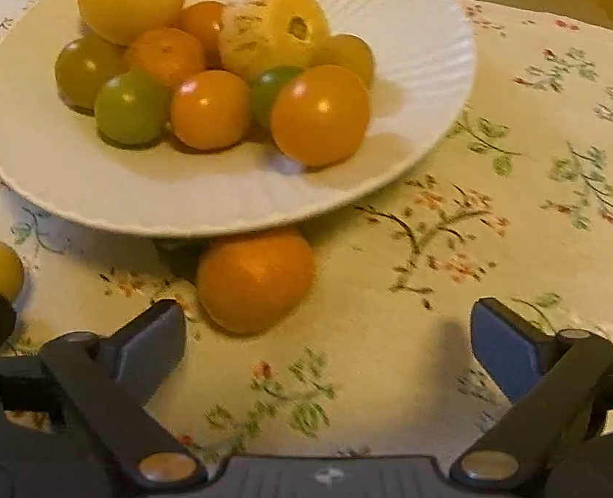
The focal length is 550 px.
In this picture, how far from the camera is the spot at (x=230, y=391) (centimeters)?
It's 17.0 centimeters away.
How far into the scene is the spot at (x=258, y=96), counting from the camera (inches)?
Looks like 7.8 inches.
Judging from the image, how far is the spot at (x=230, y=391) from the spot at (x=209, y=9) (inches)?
About 6.6 inches, straight-line.
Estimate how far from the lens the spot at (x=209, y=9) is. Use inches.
Close to 9.1 inches.
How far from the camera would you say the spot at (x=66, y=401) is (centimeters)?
Looks like 7.4 centimeters.
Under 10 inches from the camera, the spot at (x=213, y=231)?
yes
